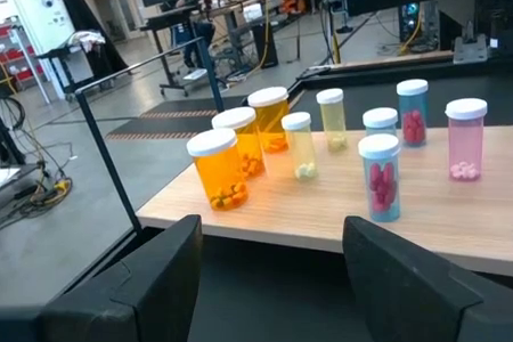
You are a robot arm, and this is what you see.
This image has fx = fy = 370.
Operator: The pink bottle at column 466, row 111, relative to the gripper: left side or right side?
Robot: right
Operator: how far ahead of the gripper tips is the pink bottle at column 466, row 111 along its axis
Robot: about 16.9cm
